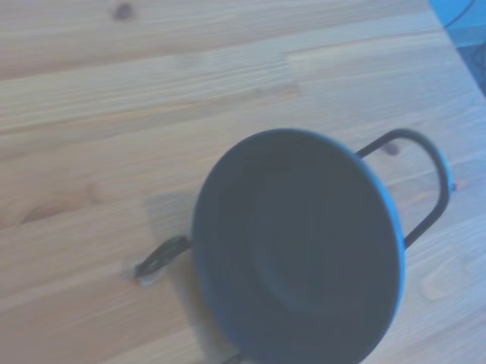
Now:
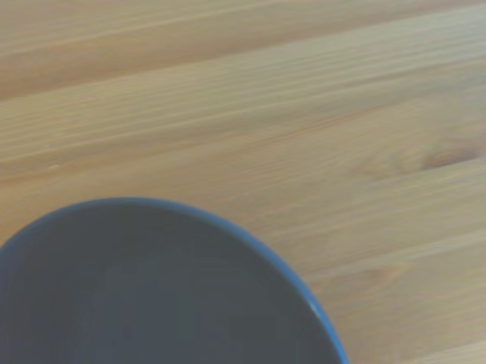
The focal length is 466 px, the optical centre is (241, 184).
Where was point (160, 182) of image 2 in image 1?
out of view
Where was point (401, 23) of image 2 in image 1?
[20, 90]
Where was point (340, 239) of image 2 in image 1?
out of view
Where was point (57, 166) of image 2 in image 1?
out of view
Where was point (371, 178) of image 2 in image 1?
out of view
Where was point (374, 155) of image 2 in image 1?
out of view
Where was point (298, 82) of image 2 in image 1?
out of view
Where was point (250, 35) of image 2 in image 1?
out of view
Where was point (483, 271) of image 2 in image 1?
[52, 317]
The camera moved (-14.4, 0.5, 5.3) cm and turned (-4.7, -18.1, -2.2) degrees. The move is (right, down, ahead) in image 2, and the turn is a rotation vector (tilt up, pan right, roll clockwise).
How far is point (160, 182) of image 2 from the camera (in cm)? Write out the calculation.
Match in image 1: out of view, so can't triangulate
Depth by eye ≈ 26.6 cm
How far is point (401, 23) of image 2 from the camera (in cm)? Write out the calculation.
Match in image 1: (20, 90)
Lens distortion: small
Corrected for the turn = (20, 90) rotated by (4.7, 18.1, 2.2) degrees = (183, 54)
Disparity in x = 183 − 401 = -218 px
Pixels from centre = 183 − 241 = -58 px
Depth = (focal length × move right − pixels from centre × move ahead) ÷ disparity = (466 × (-14.4) − (-58) × 5.3) ÷ (-218) = (-6710.4 − (-307.4)) ÷ (-218) = -6403 ÷ (-218) = 29.4 cm
